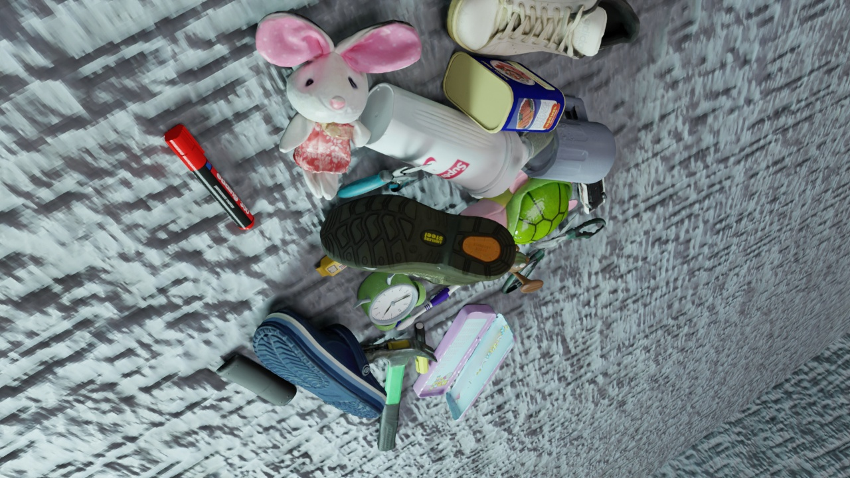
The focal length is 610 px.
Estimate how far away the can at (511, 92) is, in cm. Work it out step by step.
Edges: (442, 85), (564, 109)
True span across the line of sight ≈ 14.3 cm
Span in pixels = √((564 − 442)² + (109 − 85)²) = 124 px
Distance = focal length × true span ÷ span in pixels = 610 × 14.3 ÷ 124 = 70.3 cm
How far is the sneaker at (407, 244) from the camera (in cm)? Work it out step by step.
Edges: (324, 221), (515, 259)
True span across the line of sight ≈ 24.9 cm
Span in pixels = √((515 − 324)² + (259 − 221)²) = 195 px
Distance = focal length × true span ÷ span in pixels = 610 × 24.9 ÷ 195 = 77.9 cm
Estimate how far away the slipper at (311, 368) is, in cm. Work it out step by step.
Edges: (258, 325), (386, 398)
True span across the line of sight ≈ 20.9 cm
Span in pixels = √((386 − 258)² + (398 − 325)²) = 147 px
Distance = focal length × true span ÷ span in pixels = 610 × 20.9 ÷ 147 = 86.7 cm
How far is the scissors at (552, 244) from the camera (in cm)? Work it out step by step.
Edges: (501, 289), (602, 218)
True span across the line of sight ≈ 21.0 cm
Span in pixels = √((602 − 501)² + (289 − 218)²) = 123 px
Distance = focal length × true span ÷ span in pixels = 610 × 21.0 ÷ 123 = 104.1 cm
